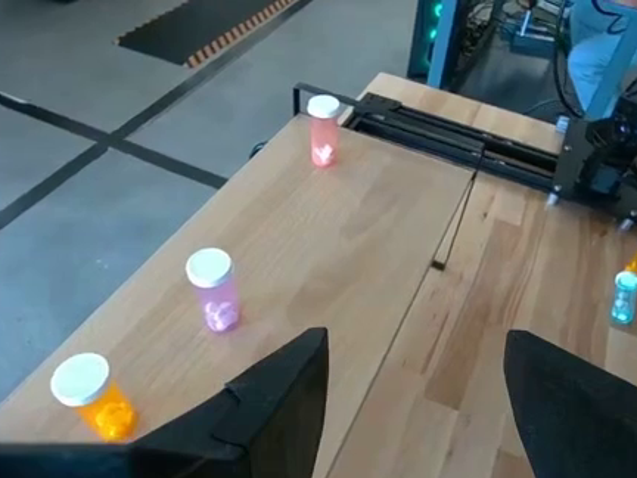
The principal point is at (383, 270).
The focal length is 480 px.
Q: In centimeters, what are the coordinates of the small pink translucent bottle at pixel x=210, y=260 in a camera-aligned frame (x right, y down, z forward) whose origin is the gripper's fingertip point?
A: (-11.6, -2.5, 18.4)
